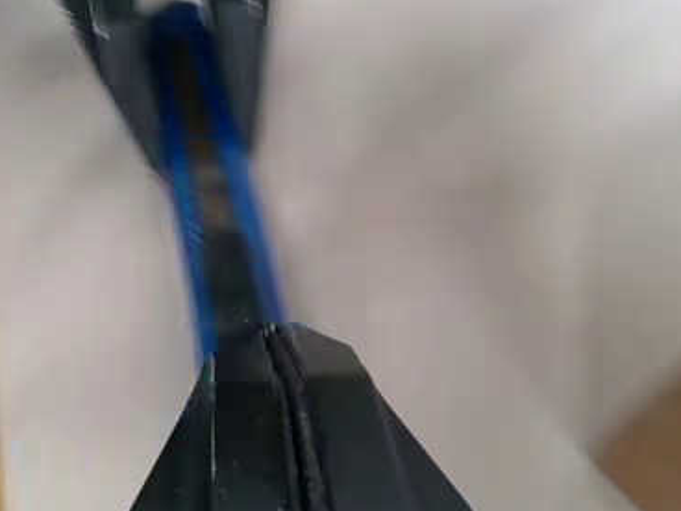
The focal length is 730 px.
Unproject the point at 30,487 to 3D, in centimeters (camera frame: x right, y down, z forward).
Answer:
(-5.1, 3.9, 11.4)

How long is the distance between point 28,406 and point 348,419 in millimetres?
80

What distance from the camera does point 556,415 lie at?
0.131 metres

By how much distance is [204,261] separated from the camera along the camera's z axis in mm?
131

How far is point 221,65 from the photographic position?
15.7cm

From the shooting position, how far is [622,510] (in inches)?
4.82

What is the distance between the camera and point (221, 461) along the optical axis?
0.064 meters

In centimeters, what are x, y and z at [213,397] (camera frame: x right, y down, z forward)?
(-1.3, 1.4, 7.2)

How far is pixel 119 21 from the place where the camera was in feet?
0.476

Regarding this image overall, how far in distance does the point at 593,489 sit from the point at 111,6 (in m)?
0.125

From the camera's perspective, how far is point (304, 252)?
0.495ft

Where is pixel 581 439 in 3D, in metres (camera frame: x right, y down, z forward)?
(0.041, 0.032, 0.129)

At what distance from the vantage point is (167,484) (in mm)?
65

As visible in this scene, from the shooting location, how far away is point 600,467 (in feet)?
0.419
